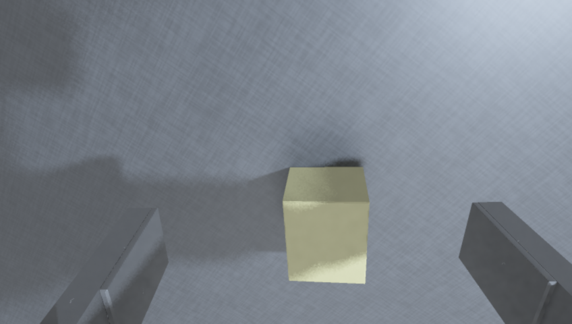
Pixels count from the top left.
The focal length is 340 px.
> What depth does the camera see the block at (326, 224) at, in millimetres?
161 mm or so.
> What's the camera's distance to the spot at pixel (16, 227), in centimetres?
I'd say 23.4 cm.
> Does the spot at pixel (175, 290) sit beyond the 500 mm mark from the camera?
No
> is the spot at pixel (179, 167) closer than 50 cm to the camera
Yes
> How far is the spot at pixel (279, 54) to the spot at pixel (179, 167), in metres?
I get 0.087 m.
